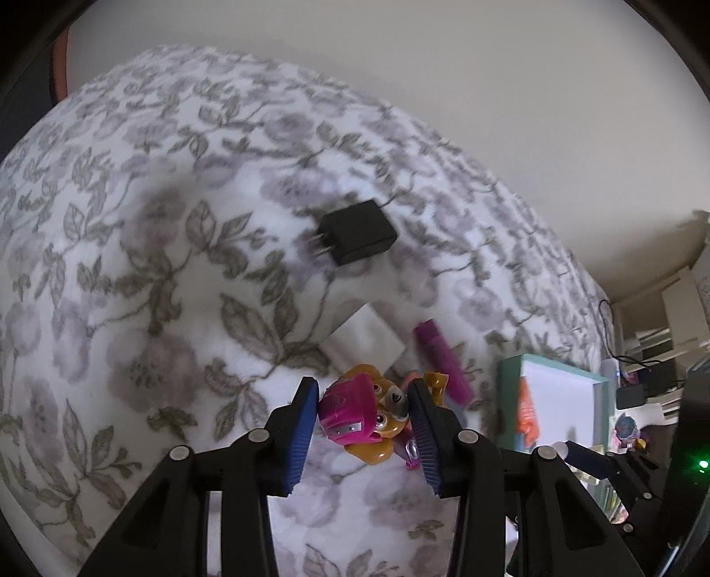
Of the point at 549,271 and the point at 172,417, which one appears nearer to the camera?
the point at 172,417

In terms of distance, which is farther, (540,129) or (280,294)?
(540,129)

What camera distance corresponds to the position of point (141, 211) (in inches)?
6.33

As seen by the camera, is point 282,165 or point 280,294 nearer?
point 280,294

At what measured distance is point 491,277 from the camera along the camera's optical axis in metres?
0.281

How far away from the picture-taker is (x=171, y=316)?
0.502 ft

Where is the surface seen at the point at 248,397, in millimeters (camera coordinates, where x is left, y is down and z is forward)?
(71, 54, 158)

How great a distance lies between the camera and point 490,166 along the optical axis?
1.263 feet

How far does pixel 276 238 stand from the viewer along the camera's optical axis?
201 mm

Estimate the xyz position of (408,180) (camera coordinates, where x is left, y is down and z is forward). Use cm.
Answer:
(-5.5, -15.0, 28.3)

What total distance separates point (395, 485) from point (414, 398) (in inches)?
4.70

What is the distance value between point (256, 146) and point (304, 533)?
336 millimetres

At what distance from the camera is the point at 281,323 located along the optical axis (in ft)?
0.598

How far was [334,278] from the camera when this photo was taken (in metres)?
0.209

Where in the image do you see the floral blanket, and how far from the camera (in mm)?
(133, 266), 149 mm

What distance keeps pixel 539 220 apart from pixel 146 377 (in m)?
0.586

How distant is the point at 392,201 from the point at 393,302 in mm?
111

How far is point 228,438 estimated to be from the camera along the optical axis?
144 millimetres
